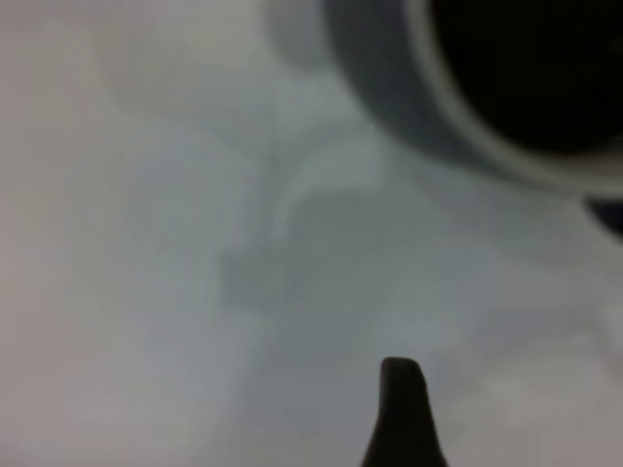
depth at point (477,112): 7.7 in.
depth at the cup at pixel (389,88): 7.6 in.
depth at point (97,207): 7.8 in.
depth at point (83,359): 8.4 in.
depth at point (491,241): 8.5 in.
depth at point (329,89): 7.6 in.
